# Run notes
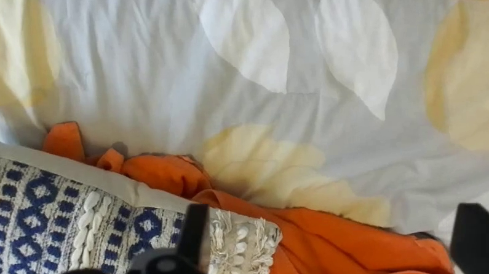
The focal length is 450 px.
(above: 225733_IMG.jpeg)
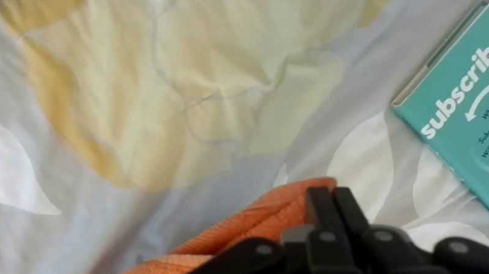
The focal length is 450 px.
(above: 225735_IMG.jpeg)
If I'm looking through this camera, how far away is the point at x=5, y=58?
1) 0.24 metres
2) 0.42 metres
2
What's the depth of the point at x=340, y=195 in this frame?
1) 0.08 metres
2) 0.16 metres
2
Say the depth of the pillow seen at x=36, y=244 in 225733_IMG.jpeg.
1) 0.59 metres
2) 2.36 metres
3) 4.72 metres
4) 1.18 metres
1
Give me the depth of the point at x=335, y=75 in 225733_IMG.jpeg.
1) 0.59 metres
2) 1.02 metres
1
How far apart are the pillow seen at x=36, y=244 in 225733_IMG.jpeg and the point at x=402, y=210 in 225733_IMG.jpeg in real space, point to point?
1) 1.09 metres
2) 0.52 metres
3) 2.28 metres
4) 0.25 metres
2
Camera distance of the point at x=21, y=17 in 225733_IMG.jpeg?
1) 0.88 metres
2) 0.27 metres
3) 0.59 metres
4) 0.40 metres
3
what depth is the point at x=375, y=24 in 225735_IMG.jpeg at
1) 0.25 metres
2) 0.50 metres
2
